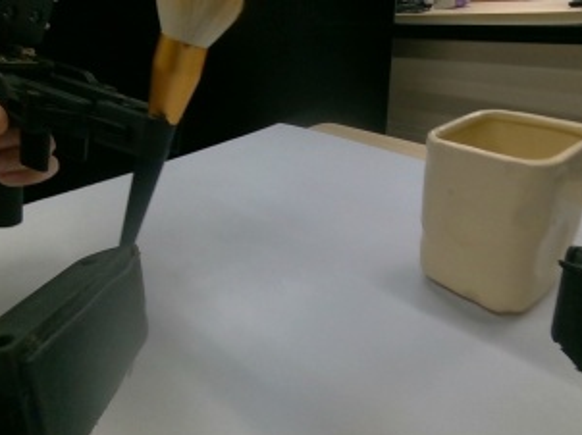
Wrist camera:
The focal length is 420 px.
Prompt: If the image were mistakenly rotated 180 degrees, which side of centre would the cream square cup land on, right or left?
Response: left

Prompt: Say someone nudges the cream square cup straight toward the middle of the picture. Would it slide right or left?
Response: left

